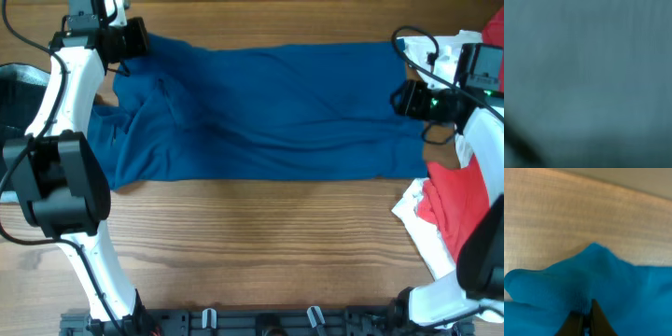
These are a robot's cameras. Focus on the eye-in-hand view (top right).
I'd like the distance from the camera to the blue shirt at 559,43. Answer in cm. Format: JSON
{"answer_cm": 23.1}

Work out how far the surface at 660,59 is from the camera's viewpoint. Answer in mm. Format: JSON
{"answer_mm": 200}

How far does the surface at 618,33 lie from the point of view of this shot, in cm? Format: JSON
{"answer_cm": 21.2}

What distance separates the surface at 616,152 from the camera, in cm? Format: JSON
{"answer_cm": 20.9}

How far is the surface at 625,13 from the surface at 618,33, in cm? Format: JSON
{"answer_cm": 1.5}

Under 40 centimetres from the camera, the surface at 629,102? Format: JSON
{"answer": true}

